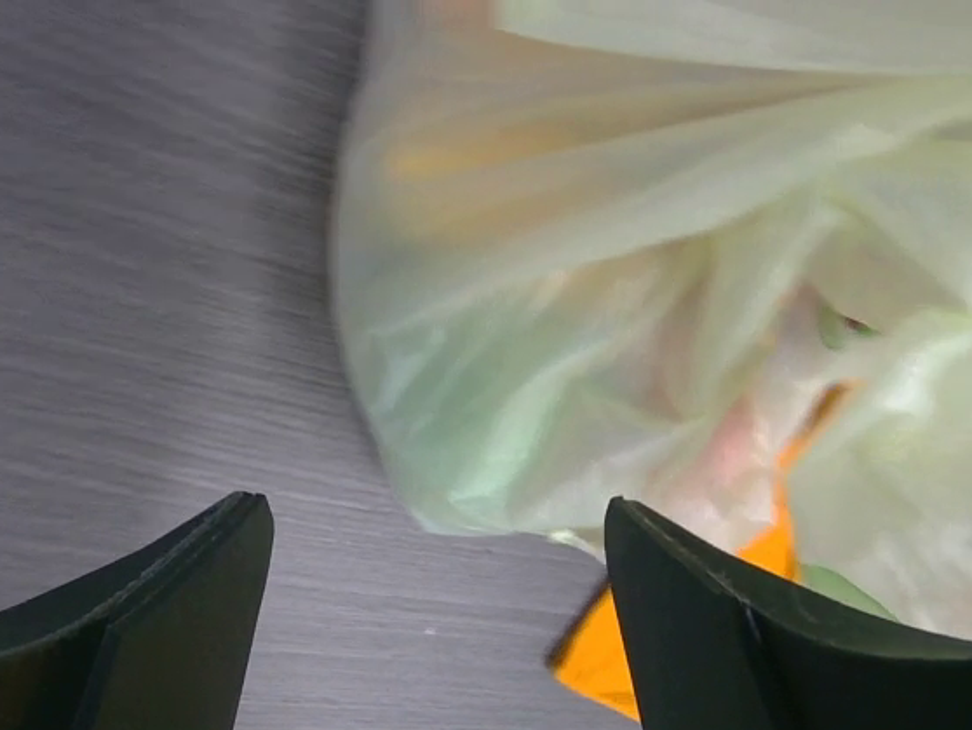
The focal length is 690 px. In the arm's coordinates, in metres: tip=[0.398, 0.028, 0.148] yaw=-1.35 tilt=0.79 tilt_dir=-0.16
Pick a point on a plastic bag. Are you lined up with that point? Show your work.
Plastic bag: at (614, 265)
Where the gripper would land if lowered straight down: (320, 419)
Error right in the picture ≈ 0.059 m
Error up in the picture ≈ 0.054 m
Picture right, in the arm's axes = (cos(yaw), sin(yaw)) = (cos(-1.35), sin(-1.35)) = (0.219, -0.976)
Picture up, in the arm's axes = (-sin(yaw), cos(yaw)) = (0.976, 0.219)
Move = error right × picture right + error up × picture up = 0.059 × (0.219, -0.976) + 0.054 × (0.976, 0.219) = (0.066, -0.046) m
Target = tip + move = (0.398, 0.028) + (0.066, -0.046) = (0.464, -0.018) m
Length of the move = √(0.066² + (-0.046)²) = 0.080 m
Lined up (within 0.02 m)? 0.080 ≥ 0.02, so no
